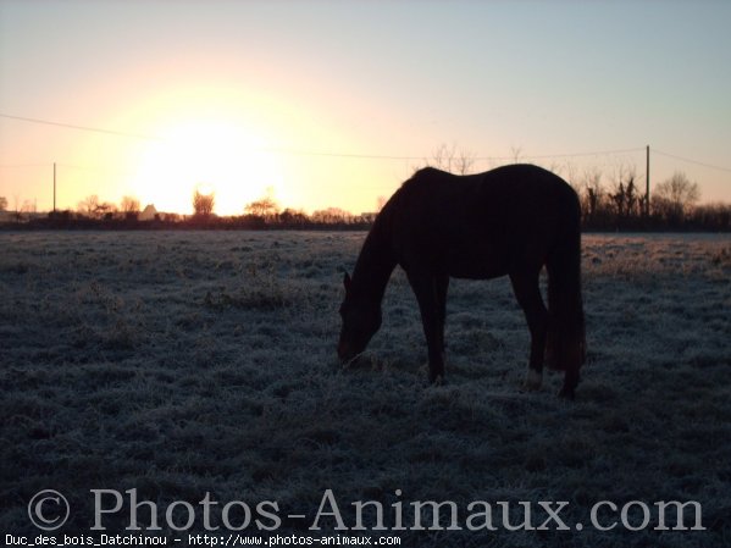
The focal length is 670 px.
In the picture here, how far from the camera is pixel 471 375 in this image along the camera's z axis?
715 centimetres

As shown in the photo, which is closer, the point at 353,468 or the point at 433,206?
the point at 353,468

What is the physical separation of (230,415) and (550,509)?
2.86 metres

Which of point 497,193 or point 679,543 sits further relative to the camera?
point 497,193

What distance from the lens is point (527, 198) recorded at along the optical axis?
6.14 meters

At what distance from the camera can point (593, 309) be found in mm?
11051

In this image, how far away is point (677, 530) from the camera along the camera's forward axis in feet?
12.4

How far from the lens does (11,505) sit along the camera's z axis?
13.3ft

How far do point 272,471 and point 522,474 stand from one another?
167 centimetres

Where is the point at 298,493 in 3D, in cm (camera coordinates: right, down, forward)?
(-41, 135, 413)

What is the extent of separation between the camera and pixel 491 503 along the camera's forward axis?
13.4 ft

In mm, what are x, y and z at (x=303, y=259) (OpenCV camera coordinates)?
(-1698, -400, 18298)

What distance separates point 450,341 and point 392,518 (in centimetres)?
485

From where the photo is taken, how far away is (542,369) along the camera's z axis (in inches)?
253

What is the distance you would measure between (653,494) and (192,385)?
4.35 metres

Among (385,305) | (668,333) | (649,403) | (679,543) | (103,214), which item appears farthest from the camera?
(103,214)

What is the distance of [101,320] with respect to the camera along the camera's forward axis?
386 inches

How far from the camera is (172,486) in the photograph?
4232 millimetres

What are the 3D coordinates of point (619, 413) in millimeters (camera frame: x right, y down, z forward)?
(2156, 1181, 5693)

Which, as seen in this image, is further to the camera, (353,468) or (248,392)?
(248,392)

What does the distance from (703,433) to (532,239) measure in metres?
2.11

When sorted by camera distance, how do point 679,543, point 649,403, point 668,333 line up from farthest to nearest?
1. point 668,333
2. point 649,403
3. point 679,543

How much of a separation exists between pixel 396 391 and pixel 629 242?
23.7m
